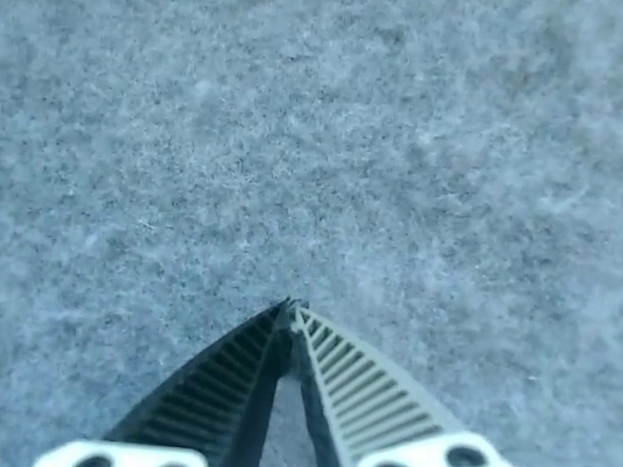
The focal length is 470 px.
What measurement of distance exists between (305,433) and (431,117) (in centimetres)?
9.9

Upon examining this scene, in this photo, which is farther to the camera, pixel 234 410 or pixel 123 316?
pixel 123 316

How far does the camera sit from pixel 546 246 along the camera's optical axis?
0.133m

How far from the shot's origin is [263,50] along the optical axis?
0.148m

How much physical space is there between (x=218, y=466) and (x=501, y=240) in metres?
0.096

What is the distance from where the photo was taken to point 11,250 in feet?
0.491

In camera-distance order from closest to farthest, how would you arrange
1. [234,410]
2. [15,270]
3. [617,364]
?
[234,410] → [617,364] → [15,270]

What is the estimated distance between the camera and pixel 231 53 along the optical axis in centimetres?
14.9

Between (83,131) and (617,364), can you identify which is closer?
(617,364)

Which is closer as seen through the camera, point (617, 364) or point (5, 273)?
point (617, 364)

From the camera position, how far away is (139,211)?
147 mm

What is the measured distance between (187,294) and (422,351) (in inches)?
2.79

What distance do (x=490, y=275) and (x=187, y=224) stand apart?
0.090 metres

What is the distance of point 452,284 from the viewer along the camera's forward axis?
0.135 meters

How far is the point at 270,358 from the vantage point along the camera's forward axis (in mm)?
114

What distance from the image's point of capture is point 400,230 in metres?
0.138

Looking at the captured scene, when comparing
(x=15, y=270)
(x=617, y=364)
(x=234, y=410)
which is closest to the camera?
(x=234, y=410)

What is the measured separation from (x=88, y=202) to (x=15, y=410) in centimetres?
6.7

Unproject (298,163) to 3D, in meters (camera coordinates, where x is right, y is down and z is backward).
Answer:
(-0.004, -0.021, -0.143)

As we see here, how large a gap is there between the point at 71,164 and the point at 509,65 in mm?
137

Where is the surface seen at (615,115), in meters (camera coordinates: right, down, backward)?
(0.086, -0.034, -0.135)

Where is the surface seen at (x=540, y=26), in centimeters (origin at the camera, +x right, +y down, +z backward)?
(6.7, -6.1, -14.0)

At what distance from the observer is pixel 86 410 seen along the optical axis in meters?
0.142
